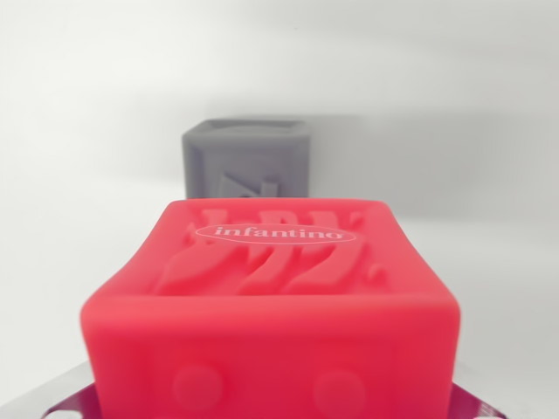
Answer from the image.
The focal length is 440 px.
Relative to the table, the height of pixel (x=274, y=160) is 2 inches.
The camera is 9 inches above the table.
